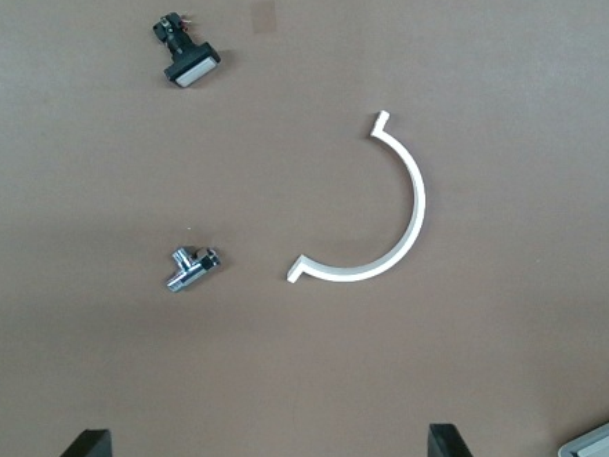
How far into the scene is point 163,401, counting from the camera?
Answer: ~0.594 m
how far away is point 210,456 from point 260,345
Answer: ~0.148 m
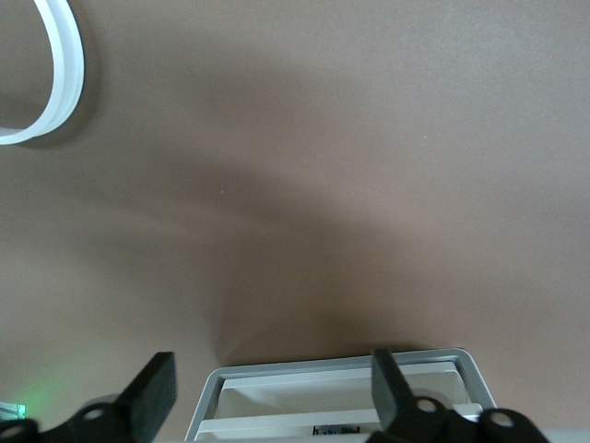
How far into the scene is point 533,399, counting from the camera?
Answer: ~0.397 m
how far away is point 194,390 from point 115,171
Answer: ~0.284 m
